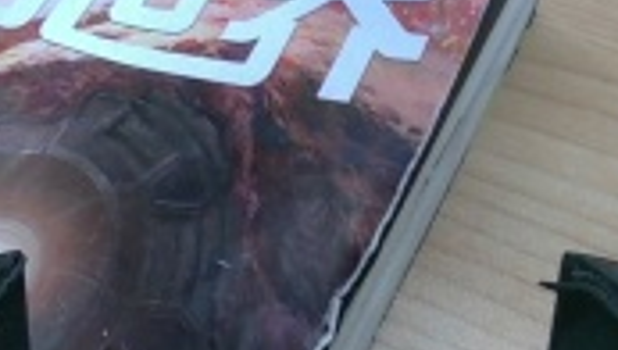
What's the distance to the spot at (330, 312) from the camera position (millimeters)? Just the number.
110
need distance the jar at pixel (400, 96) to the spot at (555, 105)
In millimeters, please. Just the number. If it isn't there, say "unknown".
unknown
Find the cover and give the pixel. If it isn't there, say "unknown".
(55, 233)
